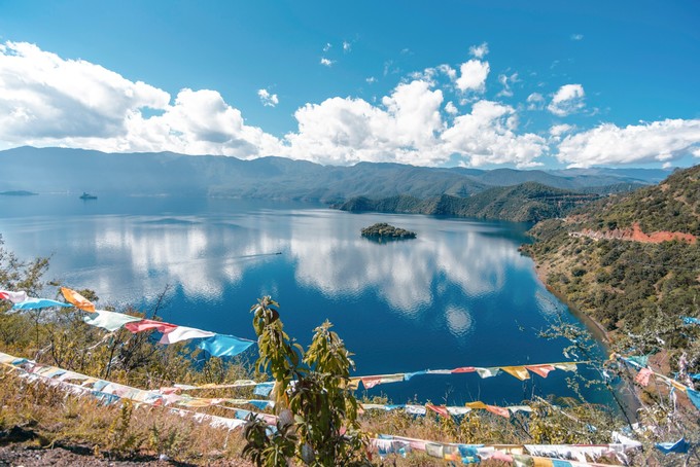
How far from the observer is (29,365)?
6.28m

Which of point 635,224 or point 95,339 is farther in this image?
point 635,224

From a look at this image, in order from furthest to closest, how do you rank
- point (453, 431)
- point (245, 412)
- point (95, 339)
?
point (95, 339) > point (453, 431) > point (245, 412)

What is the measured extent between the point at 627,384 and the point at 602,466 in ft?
8.24

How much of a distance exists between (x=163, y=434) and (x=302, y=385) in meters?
3.44

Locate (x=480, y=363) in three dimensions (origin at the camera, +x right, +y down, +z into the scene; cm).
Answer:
(1280, 1280, 3184)

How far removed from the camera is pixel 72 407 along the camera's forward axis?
507cm

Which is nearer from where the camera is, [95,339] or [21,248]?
[95,339]

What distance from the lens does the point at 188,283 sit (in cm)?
5081

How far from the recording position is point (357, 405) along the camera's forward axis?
9.85 ft

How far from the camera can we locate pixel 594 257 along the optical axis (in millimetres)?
55219

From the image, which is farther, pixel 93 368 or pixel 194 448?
pixel 93 368

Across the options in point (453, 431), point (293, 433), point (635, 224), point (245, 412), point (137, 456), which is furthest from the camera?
point (635, 224)

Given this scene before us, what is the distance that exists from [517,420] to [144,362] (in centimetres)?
1337

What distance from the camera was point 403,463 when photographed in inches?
190

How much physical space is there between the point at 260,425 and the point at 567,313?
2091 inches

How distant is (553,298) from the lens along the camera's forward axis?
50.9 m

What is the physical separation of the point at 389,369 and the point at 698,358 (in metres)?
26.9

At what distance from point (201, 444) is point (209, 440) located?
17 cm

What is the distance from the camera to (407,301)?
47.5 m

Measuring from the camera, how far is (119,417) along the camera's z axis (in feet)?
15.1

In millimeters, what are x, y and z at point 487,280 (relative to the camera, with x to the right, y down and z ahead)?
(25401, 8657, 59875)

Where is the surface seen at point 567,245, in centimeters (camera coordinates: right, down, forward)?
(4650, 253, 6919)
